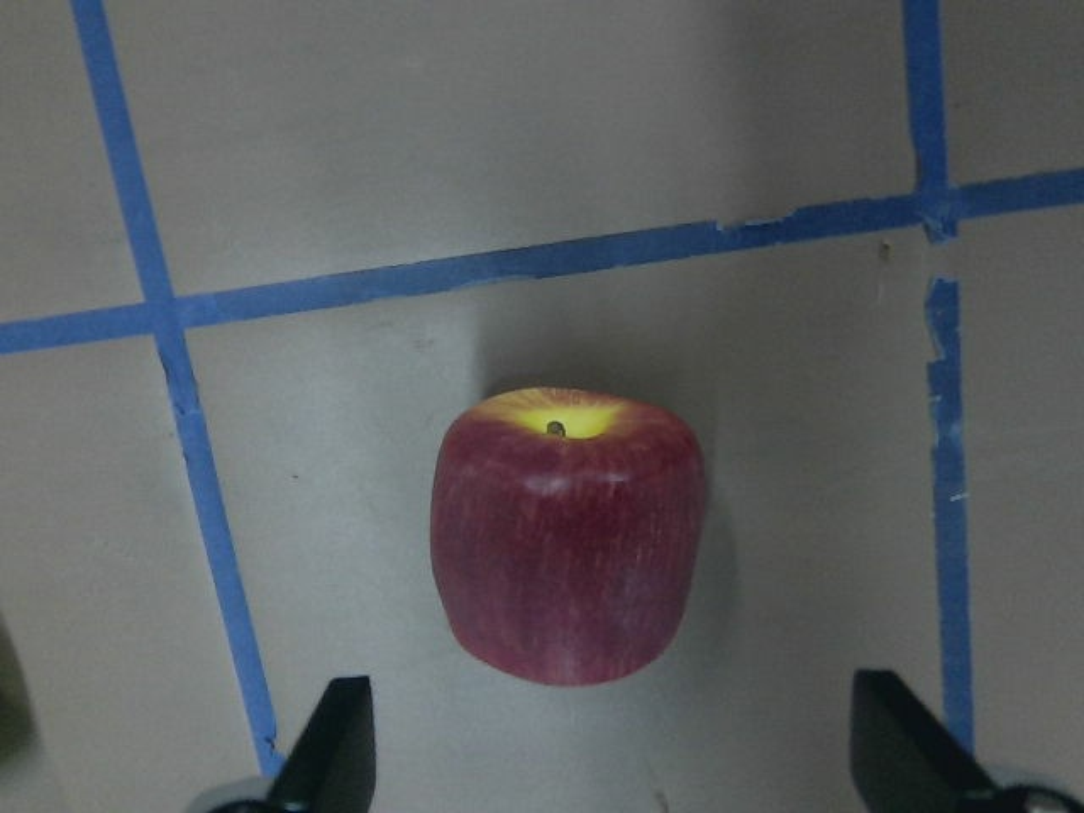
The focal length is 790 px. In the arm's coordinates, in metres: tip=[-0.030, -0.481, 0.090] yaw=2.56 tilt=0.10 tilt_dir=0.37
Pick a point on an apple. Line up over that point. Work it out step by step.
Apple: at (566, 520)
Spot straight below the gripper: (606, 623)
Error right in the image ≈ -0.010 m
Error up in the image ≈ 0.027 m
Image right, in the arm's axes = (cos(yaw), sin(yaw)) = (cos(2.56), sin(2.56)) = (-0.836, 0.549)
Image up, in the arm's axes = (-sin(yaw), cos(yaw)) = (-0.549, -0.836)
Move = error right × image right + error up × image up = -0.010 × (-0.836, 0.549) + 0.027 × (-0.549, -0.836) = (-0.006, -0.028) m
Target = tip + move = (-0.030, -0.481) + (-0.006, -0.028) = (-0.036, -0.509) m
Distance to move = √((-0.006)² + (-0.028)²) = 0.029 m
Lined up already (within 0.02 m)? 0.029 ≥ 0.02, so no
